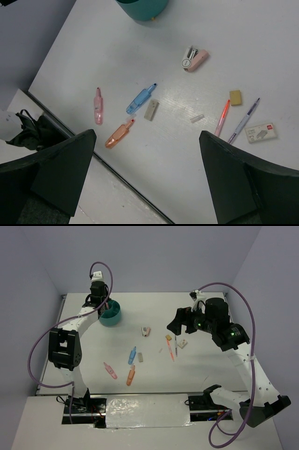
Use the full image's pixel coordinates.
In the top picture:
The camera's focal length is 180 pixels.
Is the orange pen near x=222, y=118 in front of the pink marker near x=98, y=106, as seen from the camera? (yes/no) yes
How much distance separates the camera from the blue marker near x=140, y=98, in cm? 50.3 cm
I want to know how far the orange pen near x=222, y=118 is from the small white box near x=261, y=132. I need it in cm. 8.3 cm
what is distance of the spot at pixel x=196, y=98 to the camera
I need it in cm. 45.4 cm
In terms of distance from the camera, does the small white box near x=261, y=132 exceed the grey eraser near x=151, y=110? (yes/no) no
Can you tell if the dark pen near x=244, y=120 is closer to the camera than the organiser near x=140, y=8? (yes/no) yes
